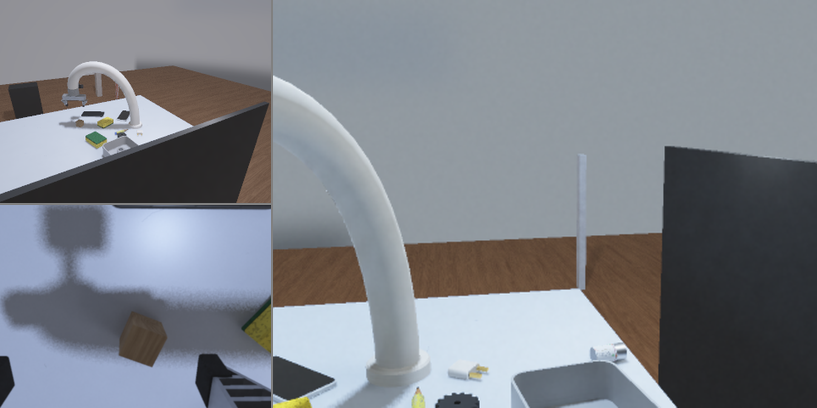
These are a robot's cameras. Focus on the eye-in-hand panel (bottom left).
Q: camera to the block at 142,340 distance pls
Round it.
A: The camera sees the block at 142,340 at a depth of 8 in.
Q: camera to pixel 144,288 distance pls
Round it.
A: The camera sees pixel 144,288 at a depth of 9 in.
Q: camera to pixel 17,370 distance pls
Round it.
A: The camera sees pixel 17,370 at a depth of 10 in.
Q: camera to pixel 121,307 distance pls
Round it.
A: The camera sees pixel 121,307 at a depth of 9 in.
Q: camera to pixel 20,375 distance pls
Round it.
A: The camera sees pixel 20,375 at a depth of 10 in.
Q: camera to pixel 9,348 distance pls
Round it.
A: The camera sees pixel 9,348 at a depth of 10 in.
